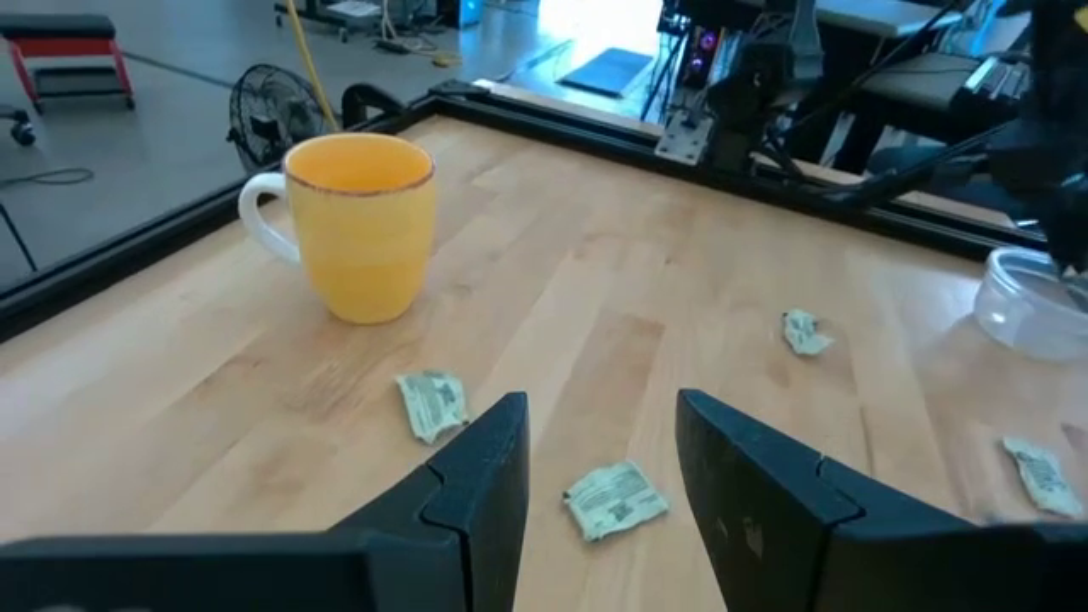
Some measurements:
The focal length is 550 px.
Q: Measure the width of the packet at (614, 500) from the image. Roughly is fine. Say it as you would aloud.
A: thirty-four millimetres
